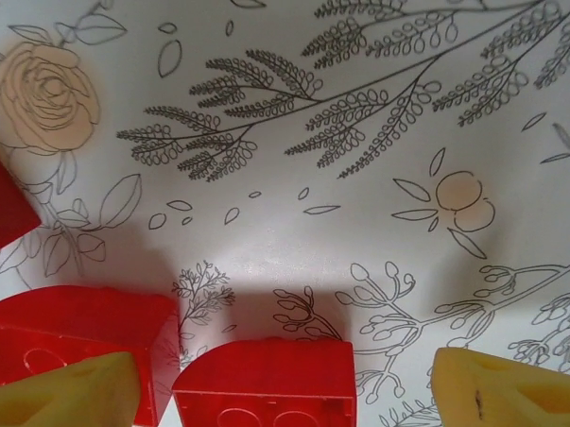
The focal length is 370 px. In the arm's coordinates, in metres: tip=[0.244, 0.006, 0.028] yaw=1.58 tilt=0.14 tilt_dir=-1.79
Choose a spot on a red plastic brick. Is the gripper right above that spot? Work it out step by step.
Red plastic brick: pixel (273, 396)
Spot straight below the gripper: (286, 366)
Gap right in the picture ≈ -0.003 m
Gap up in the picture ≈ -0.004 m
Picture right, in the arm's axes = (cos(yaw), sin(yaw)) = (cos(1.58), sin(1.58)) = (-0.009, 1.000)
Picture up, in the arm's axes = (-sin(yaw), cos(yaw)) = (-1.000, -0.009)
Move = gap right * picture right + gap up * picture up = -0.003 * (-0.009, 1.000) + (-0.004) * (-1.000, -0.009) = (0.004, -0.003) m
Goal = tip + move = (0.244, 0.006) + (0.004, -0.003) = (0.248, 0.003) m
Distance to move = sqrt(0.004^2 + (-0.003)^2) = 0.005 m
Lined up (within 0.02 m)? 0.005 < 0.02, so yes
